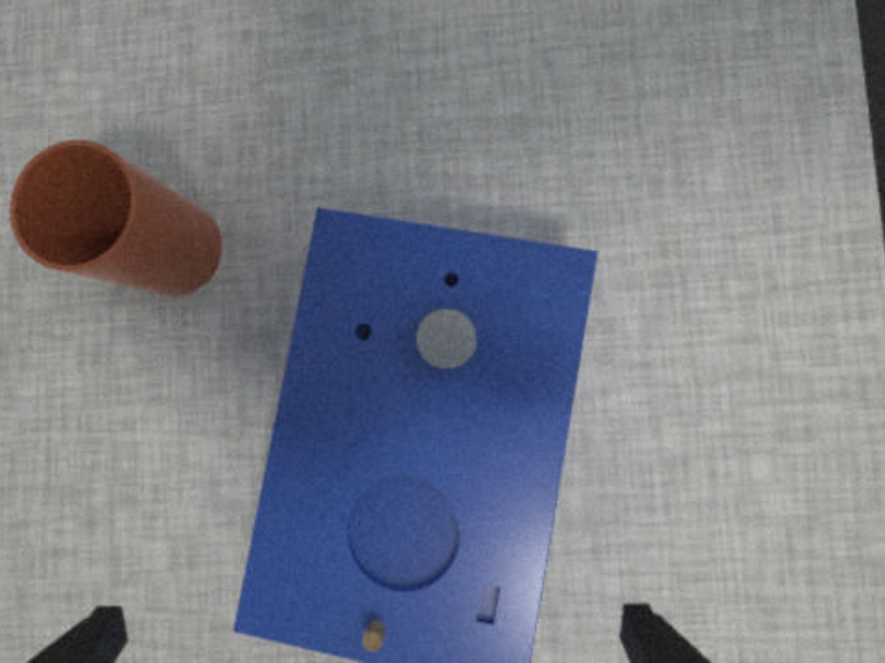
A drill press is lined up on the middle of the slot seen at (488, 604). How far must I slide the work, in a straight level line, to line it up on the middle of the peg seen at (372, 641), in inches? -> 1.6
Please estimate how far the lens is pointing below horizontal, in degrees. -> 84
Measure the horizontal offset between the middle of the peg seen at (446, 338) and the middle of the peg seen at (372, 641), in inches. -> 4.1
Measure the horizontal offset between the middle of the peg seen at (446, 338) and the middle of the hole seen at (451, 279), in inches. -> 0.9
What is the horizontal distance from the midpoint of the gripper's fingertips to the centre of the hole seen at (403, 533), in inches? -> 0.4
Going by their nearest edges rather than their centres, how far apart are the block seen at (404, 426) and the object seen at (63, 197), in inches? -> 2.2
